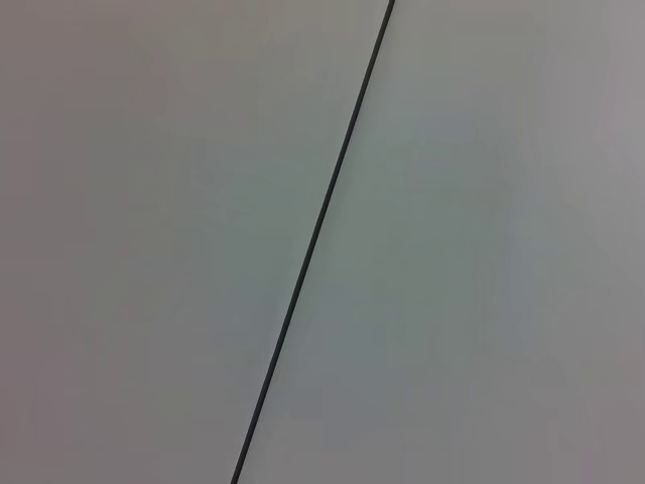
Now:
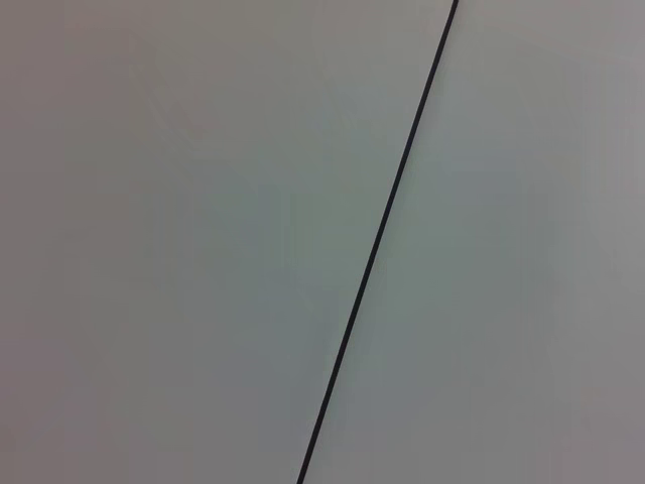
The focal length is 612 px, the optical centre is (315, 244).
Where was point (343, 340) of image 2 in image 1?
[289, 300]
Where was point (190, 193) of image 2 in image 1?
[129, 150]
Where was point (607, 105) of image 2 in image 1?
[553, 63]
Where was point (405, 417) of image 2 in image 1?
[351, 376]
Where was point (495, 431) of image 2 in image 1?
[440, 386]
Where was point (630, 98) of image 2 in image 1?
[576, 56]
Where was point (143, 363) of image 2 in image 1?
[82, 325]
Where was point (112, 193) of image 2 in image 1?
[46, 150]
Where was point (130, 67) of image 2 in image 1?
[64, 19]
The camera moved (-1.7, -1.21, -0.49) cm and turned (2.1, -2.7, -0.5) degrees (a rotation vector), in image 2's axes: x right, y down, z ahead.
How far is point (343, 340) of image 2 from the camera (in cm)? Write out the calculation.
Same point in image 1: (289, 300)
Lens distortion: small
With the camera's turn undone = (289, 300) rotated by (-2.1, 2.7, 0.5) degrees = (317, 323)
Shift in x = 317 - 343 = -26 px
Pixels from centre = 317 - 315 = 2 px
Depth = (focal length · move right - pixels from centre · move ahead) / shift = (612 · (-1.7) - 2 · (-0.49)) / (-26) = (-1040.4 - (-0.98)) / (-26) = -1039.42 / (-26) = 40.0 cm
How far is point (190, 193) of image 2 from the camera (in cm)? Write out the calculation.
Same point in image 1: (129, 150)
Lens distortion: small
With the camera's turn undone = (129, 150) rotated by (-2.1, 2.7, 0.5) degrees = (162, 172)
Shift in x = 162 - 190 = -28 px
Pixels from centre = 162 - 315 = -153 px
Depth = (focal length · move right - pixels from centre · move ahead) / shift = (612 · (-1.7) - (-153) · (-0.49)) / (-28) = (-1040.4 - 74.97) / (-28) = -1115.37 / (-28) = 39.8 cm
